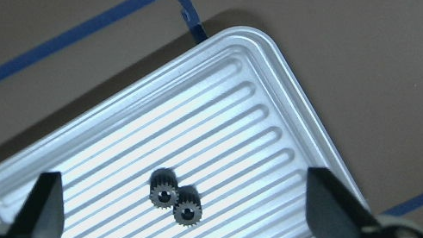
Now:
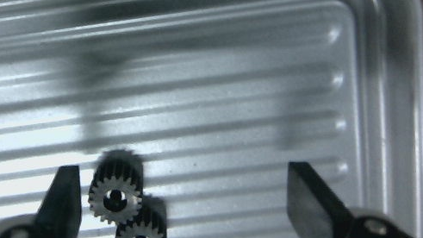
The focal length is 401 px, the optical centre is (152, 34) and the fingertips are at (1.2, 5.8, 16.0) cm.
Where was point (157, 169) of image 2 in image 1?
[181, 171]
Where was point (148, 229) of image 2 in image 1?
[187, 204]
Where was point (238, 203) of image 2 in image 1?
[232, 170]
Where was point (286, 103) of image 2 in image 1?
[232, 111]
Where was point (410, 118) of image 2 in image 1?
[296, 92]
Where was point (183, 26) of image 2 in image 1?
[161, 95]
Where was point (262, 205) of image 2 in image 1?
[245, 166]
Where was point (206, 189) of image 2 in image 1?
[211, 170]
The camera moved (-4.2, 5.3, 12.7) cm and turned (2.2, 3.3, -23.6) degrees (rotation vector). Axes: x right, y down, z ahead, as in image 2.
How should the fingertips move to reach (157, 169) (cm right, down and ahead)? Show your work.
In image 1: (181, 171)
Lens distortion: small
Without the rotation = (181, 171) rotated by (-2.2, -3.3, 23.6) degrees = (97, 184)
Shift in x = 97 - 157 = -60 px
Pixels from centre = 97 - 152 = -55 px
Depth = (focal length * move right - pixels from centre * move ahead) / shift = (401 * (-4.2) - (-55) * 12.7) / (-60) = (-1684.2 - (-698.5)) / (-60) = -985.7 / (-60) = 16.4 cm
Right of the camera = (x - centre x) * depth / focal length = (157 - 152) * 16.4 / 401 = 0.2 cm
Down from the camera = (y - centre y) * depth / focal length = (169 - 34) * 16.4 / 401 = 5.5 cm
Offset = (right, down, depth) - fingertips = (0.2, 5.5, 16.4) - (1.2, 5.8, 16.0) = (-1.0, -0.3, 0.4) cm
If I closed now, would that point be between the fingertips? yes
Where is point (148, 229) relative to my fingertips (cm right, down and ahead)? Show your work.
In image 1: (187, 204)
Lens distortion: small
Without the rotation = (187, 204) rotated by (-2.2, -3.3, 23.6) degrees = (89, 217)
Shift in x = 89 - 148 = -59 px
Pixels from centre = 89 - 152 = -63 px
Depth = (focal length * move right - pixels from centre * move ahead) / shift = (401 * (-4.2) - (-63) * 12.7) / (-59) = (-1684.2 - (-800.1)) / (-59) = -884.1 / (-59) = 15.0 cm
Right of the camera = (x - centre x) * depth / focal length = (148 - 152) * 15.0 / 401 = -0.1 cm
Down from the camera = (y - centre y) * depth / focal length = (229 - 34) * 15.0 / 401 = 7.3 cm
Offset = (right, down, depth) - fingertips = (-0.1, 7.3, 15.0) - (1.2, 5.8, 16.0) = (-1.3, 1.5, -1.0) cm
If I closed now, would that point be between the fingertips? maybe
